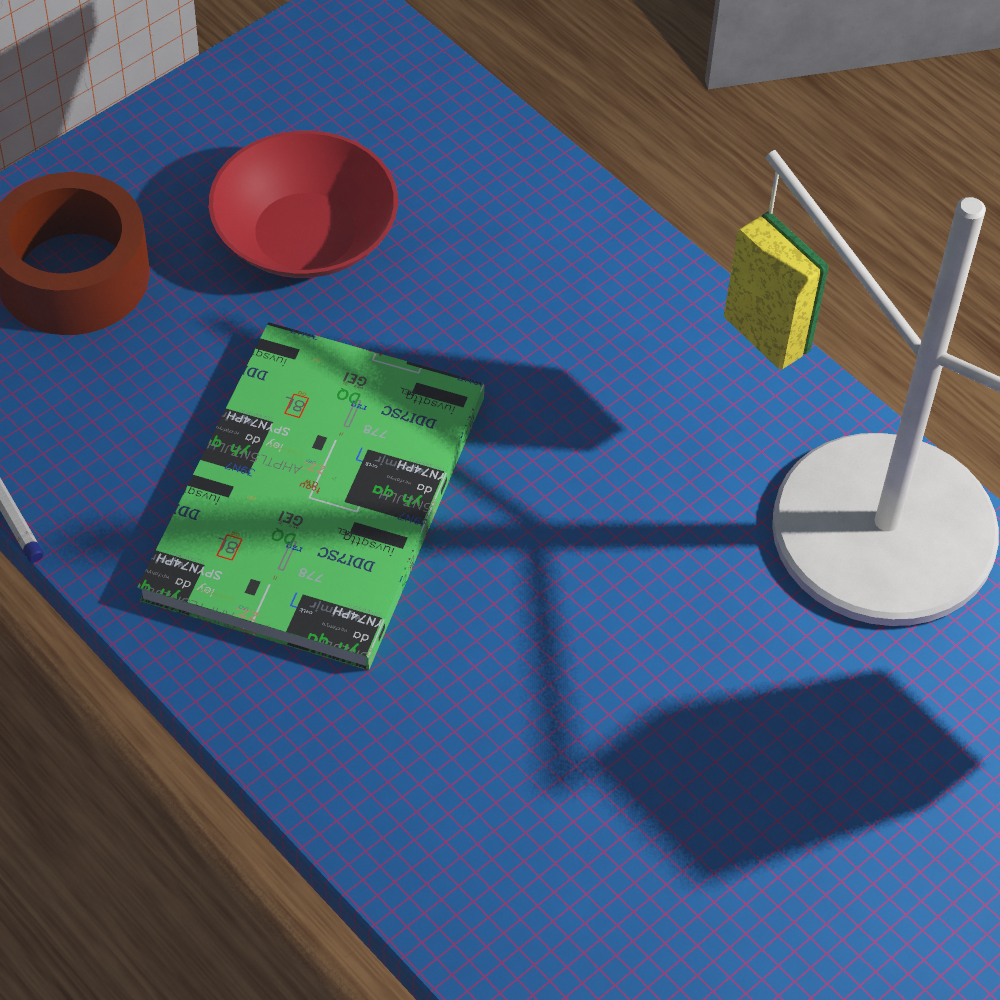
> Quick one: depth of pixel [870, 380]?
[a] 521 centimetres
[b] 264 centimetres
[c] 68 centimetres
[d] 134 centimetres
[b]
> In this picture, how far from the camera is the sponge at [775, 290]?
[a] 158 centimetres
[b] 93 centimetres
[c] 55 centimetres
[a]
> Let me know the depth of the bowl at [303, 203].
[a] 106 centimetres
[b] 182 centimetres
[b]
